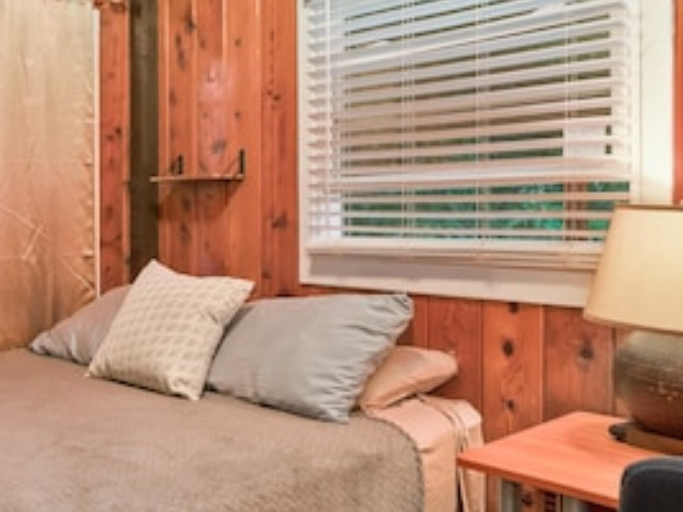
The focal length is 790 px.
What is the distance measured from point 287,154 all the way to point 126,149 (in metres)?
0.83

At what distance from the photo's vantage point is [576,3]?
2.17 metres

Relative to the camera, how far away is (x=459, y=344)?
2446 mm

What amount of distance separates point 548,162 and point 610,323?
603mm

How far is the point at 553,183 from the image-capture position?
88.0 inches

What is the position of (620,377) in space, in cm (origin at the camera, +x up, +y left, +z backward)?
(-25, -56, -187)

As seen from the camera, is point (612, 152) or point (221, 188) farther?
point (221, 188)

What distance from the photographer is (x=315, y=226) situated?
2748 millimetres

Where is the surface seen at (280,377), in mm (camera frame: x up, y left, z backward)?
(-320, 172, -2144)

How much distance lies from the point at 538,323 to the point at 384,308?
1.30 feet

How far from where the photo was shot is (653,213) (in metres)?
1.77

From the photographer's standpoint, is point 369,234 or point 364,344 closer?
point 364,344

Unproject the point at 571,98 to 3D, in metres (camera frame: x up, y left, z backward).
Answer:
(0.41, -0.56, -2.20)

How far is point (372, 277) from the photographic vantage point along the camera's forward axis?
2615mm

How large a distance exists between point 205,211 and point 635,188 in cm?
157

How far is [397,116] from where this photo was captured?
8.34 ft

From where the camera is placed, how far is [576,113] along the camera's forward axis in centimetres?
219

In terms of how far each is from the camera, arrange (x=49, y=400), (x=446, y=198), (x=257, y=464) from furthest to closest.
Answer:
(x=446, y=198) → (x=49, y=400) → (x=257, y=464)

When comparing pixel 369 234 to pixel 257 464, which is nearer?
pixel 257 464

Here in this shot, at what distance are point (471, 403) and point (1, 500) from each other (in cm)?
142

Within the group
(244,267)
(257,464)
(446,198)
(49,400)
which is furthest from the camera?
(244,267)

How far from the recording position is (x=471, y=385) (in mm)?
2421

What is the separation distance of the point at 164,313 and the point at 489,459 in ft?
3.54
